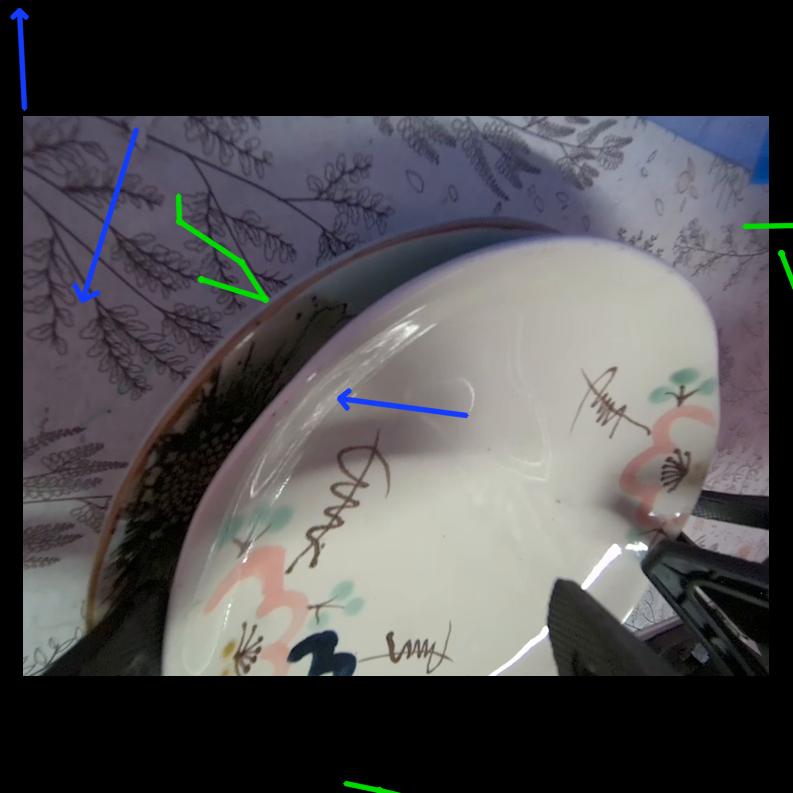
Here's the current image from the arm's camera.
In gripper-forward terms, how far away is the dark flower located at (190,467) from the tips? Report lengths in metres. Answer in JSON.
{"value_m": 0.011}
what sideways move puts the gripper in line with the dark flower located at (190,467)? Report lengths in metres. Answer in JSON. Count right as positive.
{"right_m": -0.038}
